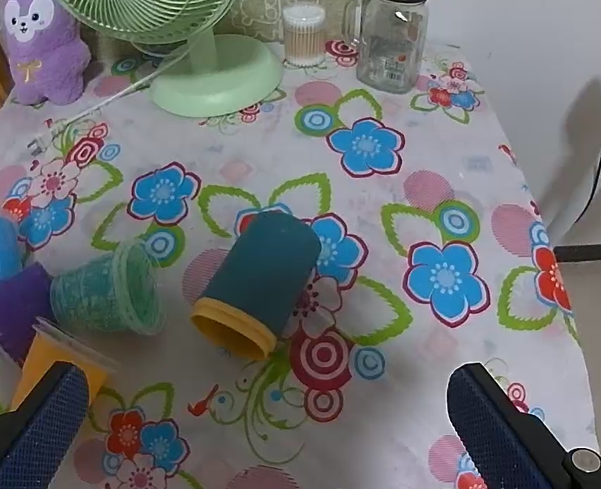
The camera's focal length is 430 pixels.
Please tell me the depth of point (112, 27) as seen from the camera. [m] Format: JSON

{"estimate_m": 0.369}

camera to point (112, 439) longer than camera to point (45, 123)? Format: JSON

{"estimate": false}

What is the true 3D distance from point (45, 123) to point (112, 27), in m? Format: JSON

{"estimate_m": 0.220}

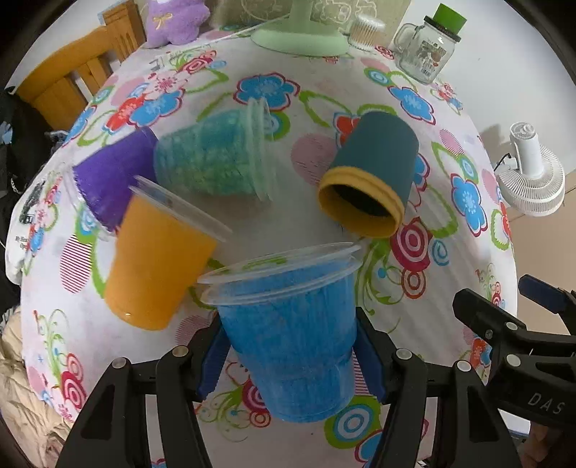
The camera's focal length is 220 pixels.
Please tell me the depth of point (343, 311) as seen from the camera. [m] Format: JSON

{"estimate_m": 0.085}

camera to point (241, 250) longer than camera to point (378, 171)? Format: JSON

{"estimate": true}

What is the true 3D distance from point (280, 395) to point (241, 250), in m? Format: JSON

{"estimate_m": 0.110}

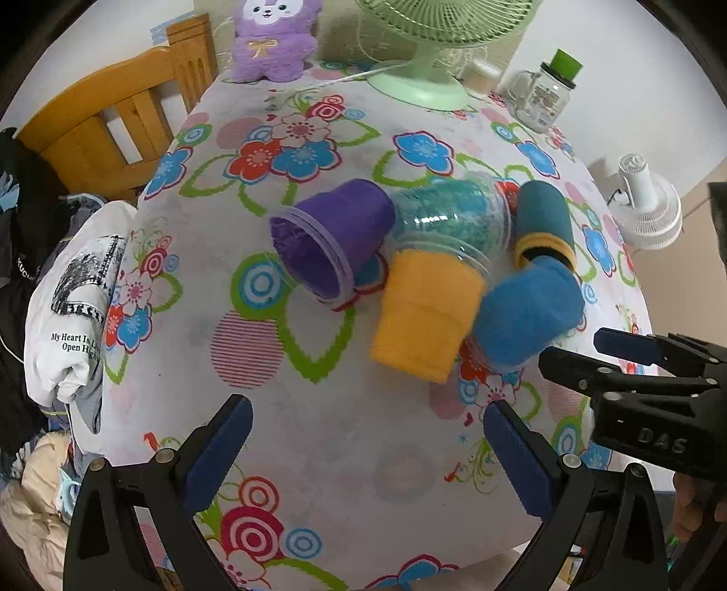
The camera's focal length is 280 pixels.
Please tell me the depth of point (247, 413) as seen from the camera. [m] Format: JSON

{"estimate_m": 0.106}

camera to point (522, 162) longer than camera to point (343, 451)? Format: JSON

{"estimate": true}

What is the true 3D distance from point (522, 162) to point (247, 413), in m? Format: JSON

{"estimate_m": 0.443}

